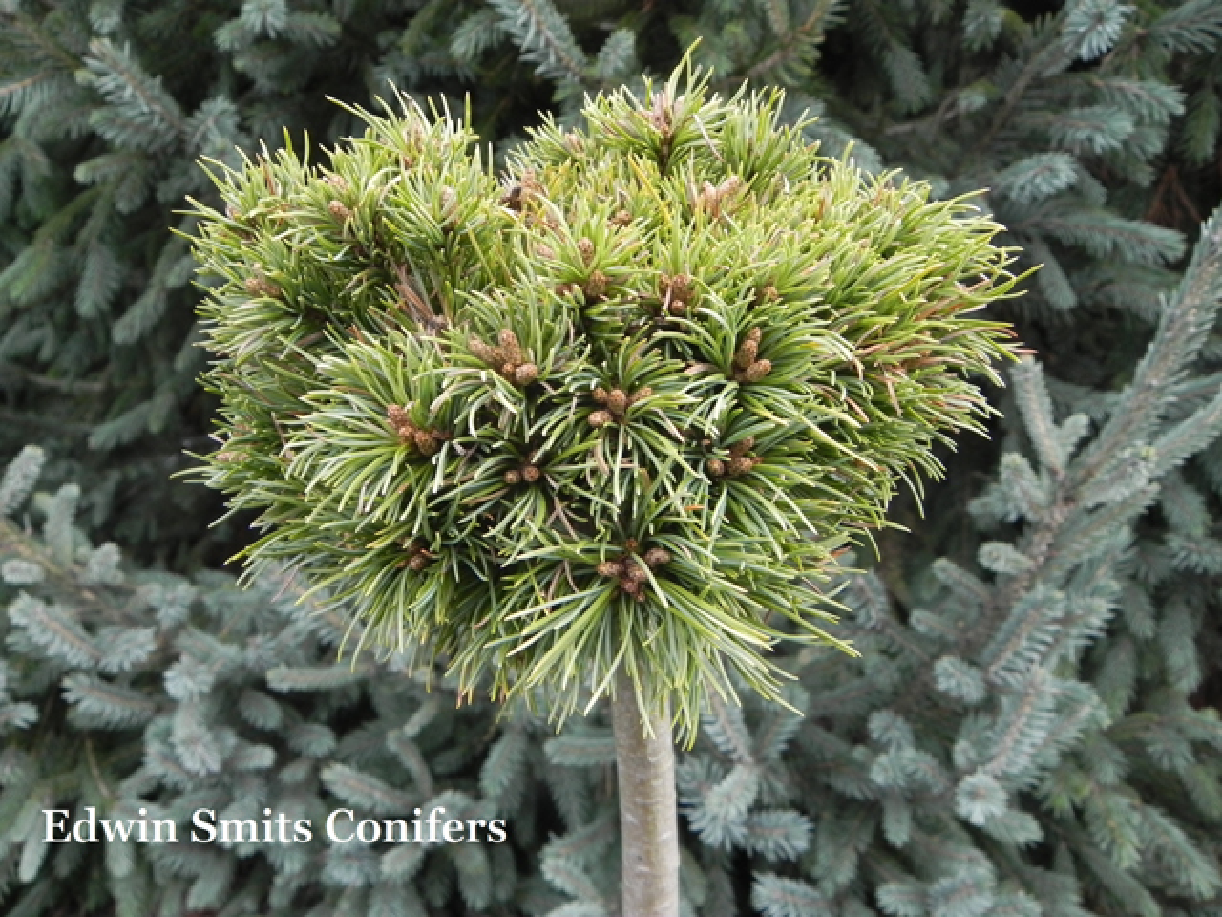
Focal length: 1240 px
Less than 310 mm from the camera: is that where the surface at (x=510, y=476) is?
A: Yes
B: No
B
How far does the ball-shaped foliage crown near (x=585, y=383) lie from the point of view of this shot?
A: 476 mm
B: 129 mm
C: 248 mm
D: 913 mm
A
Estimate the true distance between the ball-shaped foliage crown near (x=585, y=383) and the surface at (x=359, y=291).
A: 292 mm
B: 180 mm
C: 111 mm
C
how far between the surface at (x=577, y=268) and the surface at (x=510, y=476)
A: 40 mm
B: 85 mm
B
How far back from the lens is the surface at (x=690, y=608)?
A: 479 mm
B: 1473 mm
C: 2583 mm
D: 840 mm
A
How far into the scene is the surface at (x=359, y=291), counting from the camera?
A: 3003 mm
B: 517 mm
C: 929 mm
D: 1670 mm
B
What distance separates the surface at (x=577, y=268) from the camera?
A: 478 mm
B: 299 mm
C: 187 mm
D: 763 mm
A
